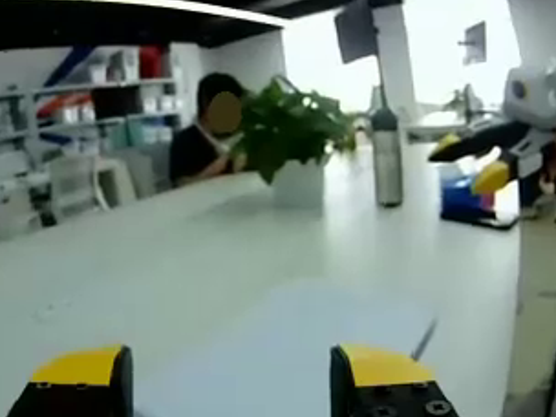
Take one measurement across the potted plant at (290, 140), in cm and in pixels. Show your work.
True span ≈ 26.0 cm
Endpoints: (266, 182), (318, 93)
Span in the image = √((318 - 266)² + (182 - 93)²) = 103 px
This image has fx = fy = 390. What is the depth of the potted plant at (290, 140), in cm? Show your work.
Distance from the camera = focal length · true span / span in the image = 390 · 26.0 / 103 = 98.4 cm
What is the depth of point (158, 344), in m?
0.443
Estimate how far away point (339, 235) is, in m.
0.747
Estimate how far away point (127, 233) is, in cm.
99.6
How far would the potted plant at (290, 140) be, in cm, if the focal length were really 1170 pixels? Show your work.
Distance from the camera = focal length · true span / span in the image = 1170 · 26.0 / 103 = 295.3 cm
